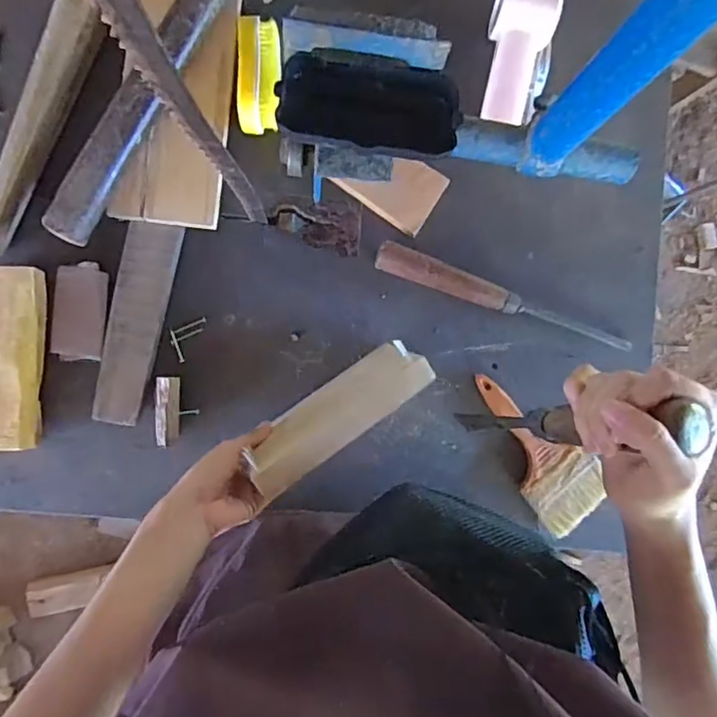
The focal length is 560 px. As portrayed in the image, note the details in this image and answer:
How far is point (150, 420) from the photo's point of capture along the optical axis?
57.4cm

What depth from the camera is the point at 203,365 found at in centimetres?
58.9

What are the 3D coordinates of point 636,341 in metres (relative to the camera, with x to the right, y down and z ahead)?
(0.315, -0.019, 0.637)

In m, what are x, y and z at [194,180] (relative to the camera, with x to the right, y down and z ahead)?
(-0.164, -0.178, 0.562)

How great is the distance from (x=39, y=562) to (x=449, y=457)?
113.7cm

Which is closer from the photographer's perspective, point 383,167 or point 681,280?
point 383,167

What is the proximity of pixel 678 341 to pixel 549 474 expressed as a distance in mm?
1082

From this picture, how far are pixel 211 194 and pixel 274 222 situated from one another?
0.071 m

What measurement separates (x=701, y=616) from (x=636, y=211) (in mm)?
464

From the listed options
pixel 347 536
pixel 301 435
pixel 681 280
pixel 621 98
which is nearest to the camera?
pixel 621 98

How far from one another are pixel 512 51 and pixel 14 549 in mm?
1388

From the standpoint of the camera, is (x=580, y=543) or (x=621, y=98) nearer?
(x=621, y=98)

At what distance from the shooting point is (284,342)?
0.598 m

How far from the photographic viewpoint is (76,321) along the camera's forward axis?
0.574 m

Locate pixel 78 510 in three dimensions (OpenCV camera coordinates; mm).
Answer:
(-290, 157, 582)

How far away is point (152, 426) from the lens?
574mm

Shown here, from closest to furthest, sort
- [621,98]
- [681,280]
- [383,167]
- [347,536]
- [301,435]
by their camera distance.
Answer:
1. [621,98]
2. [383,167]
3. [347,536]
4. [301,435]
5. [681,280]

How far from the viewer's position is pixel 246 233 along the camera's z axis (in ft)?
1.946

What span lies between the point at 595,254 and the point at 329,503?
41.6 cm

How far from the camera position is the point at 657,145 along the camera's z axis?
63.6cm

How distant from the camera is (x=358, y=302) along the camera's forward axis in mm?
614

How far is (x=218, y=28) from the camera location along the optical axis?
0.572 metres

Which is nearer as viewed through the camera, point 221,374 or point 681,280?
point 221,374
